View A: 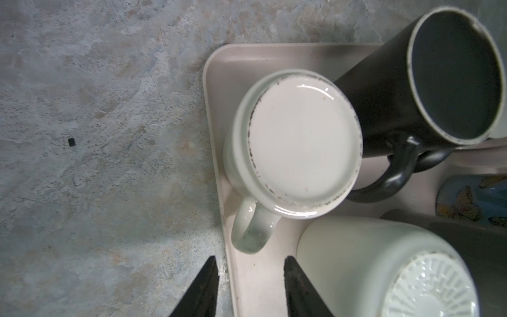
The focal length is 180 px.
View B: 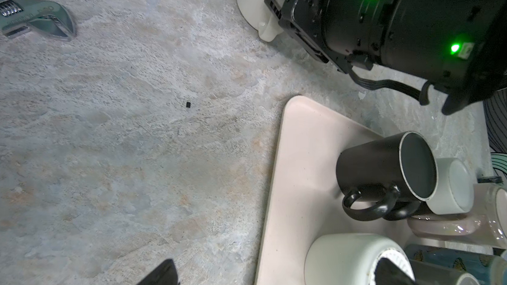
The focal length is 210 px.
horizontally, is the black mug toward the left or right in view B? right
